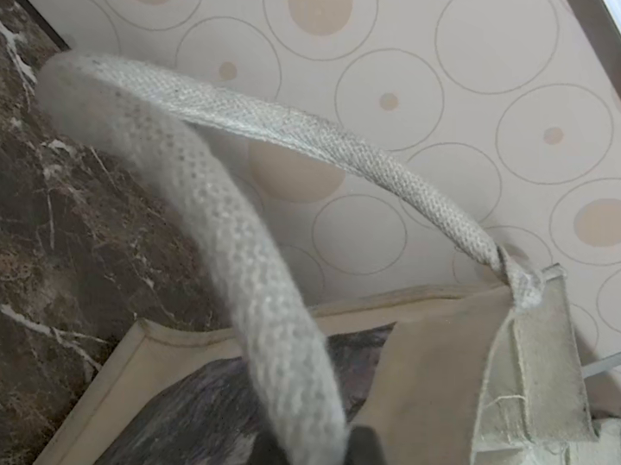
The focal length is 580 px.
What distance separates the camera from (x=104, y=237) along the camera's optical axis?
1.555 feet

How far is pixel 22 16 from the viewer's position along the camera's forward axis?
1.576 ft

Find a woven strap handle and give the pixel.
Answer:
(260, 300)

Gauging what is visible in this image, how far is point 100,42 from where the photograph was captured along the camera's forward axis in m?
0.541

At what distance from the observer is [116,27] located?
530 millimetres

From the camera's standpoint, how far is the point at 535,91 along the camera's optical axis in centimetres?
51.9

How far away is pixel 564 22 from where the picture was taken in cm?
47.8

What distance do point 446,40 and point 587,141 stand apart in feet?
0.544

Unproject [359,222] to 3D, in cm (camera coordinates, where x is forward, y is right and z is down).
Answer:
(63.4, 5.3, -1.5)

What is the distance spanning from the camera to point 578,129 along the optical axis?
53.6 centimetres

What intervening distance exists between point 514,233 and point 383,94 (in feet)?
0.668

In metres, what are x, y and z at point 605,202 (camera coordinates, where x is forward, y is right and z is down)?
(0.578, 0.292, -0.032)

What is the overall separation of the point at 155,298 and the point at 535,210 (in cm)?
37.9

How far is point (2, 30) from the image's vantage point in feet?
1.503
